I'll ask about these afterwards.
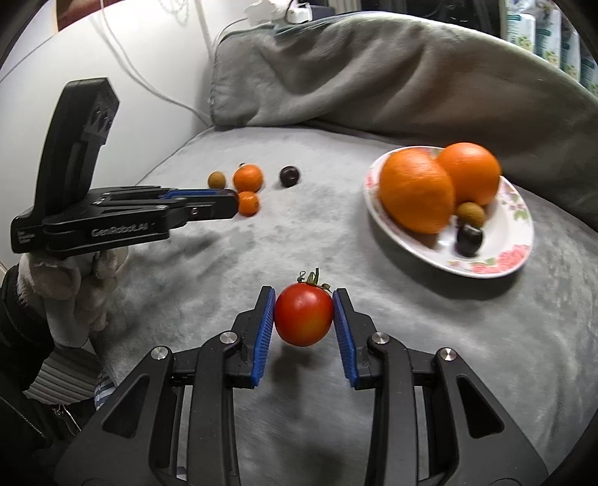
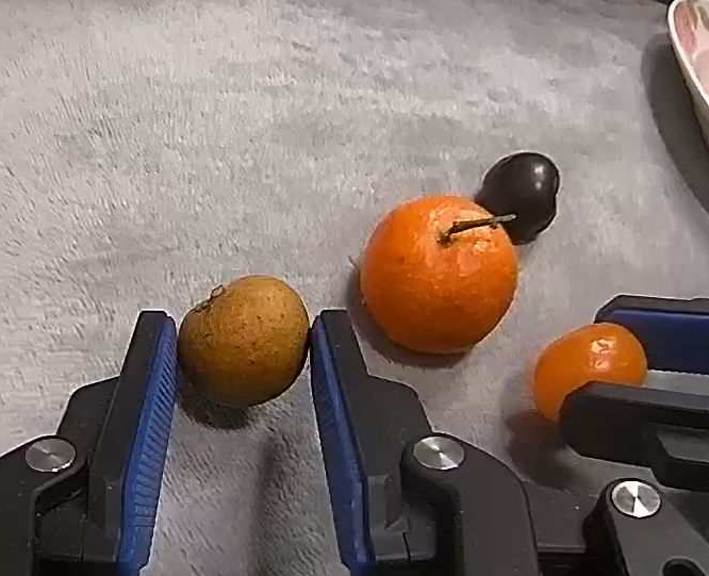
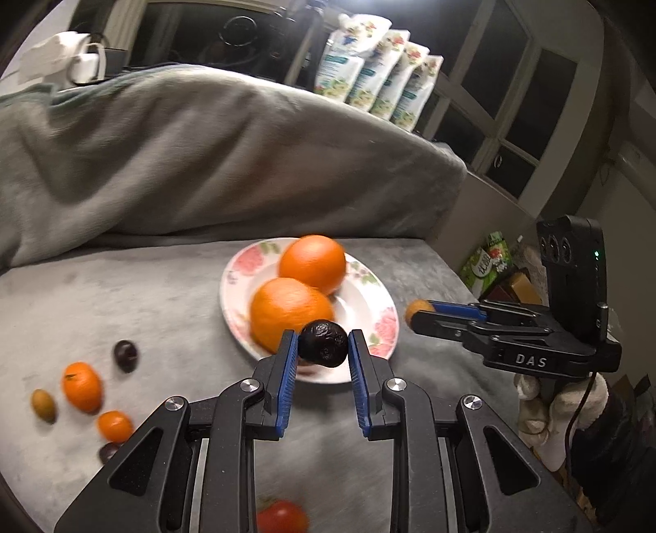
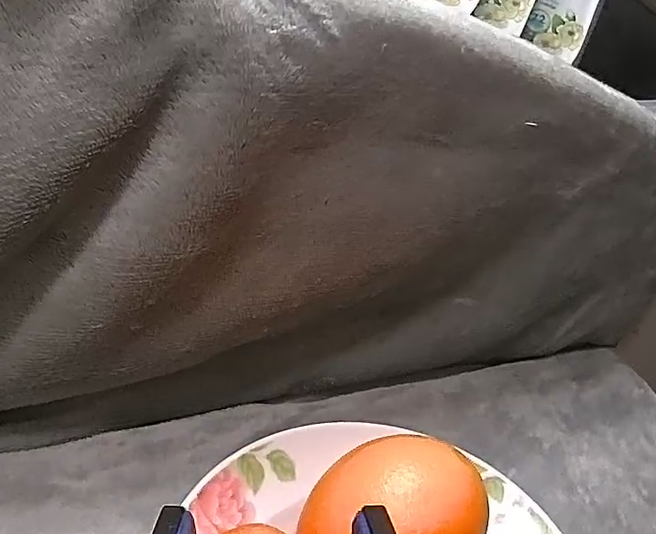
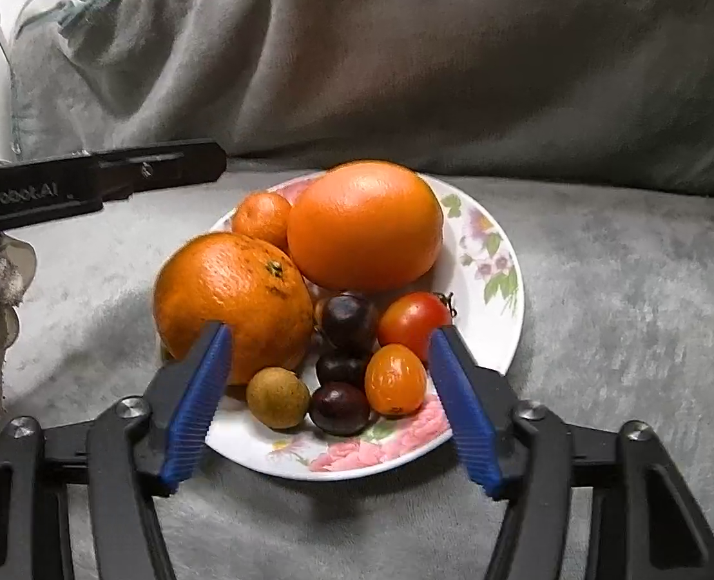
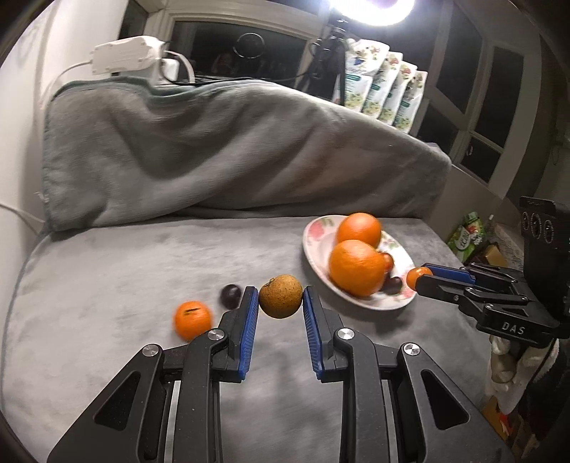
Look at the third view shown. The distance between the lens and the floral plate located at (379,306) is 10.6 inches.
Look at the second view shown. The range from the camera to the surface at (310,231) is 6.5 inches.
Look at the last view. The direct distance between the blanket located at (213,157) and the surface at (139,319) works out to 8.4 inches.
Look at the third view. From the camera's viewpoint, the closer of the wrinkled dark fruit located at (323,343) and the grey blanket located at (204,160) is the wrinkled dark fruit.
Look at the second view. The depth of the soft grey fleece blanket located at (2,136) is 5.8 inches.
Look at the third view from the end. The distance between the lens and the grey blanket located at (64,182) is 6.0 inches.
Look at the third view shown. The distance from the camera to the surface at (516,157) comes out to 53.0 inches.
